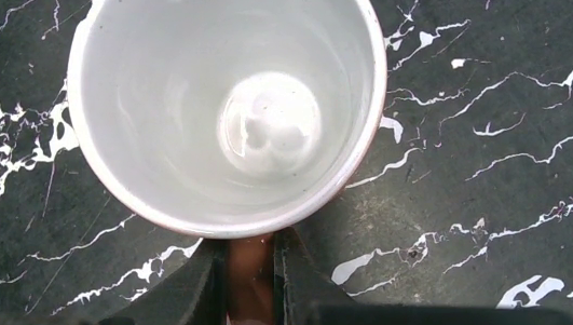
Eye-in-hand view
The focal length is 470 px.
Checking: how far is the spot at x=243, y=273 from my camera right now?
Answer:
Depth: 13.0 centimeters.
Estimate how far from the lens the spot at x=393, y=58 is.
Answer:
Its depth is about 25.1 centimeters.
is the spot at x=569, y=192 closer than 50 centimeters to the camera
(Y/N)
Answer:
Y
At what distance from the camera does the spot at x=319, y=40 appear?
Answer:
Maybe 13.8 centimeters.
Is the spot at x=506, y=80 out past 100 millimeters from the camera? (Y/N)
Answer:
Y
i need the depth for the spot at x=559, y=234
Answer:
23.4 centimeters, roughly.
